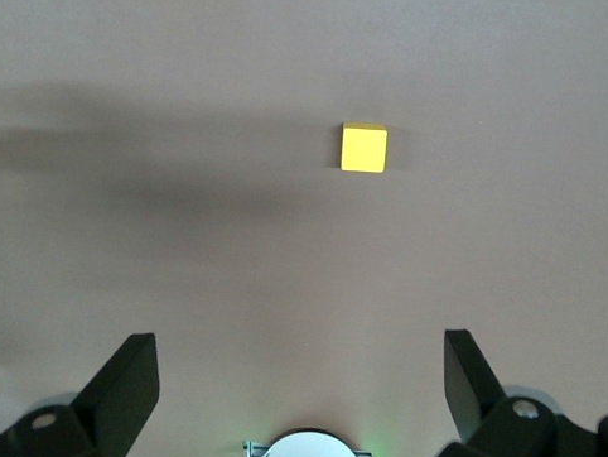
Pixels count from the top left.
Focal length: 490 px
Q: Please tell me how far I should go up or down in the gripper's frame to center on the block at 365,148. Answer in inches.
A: 1.2 inches up
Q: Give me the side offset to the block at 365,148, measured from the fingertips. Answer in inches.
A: 2.0 inches right
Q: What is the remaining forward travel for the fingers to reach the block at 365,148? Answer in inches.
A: approx. 15.6 inches
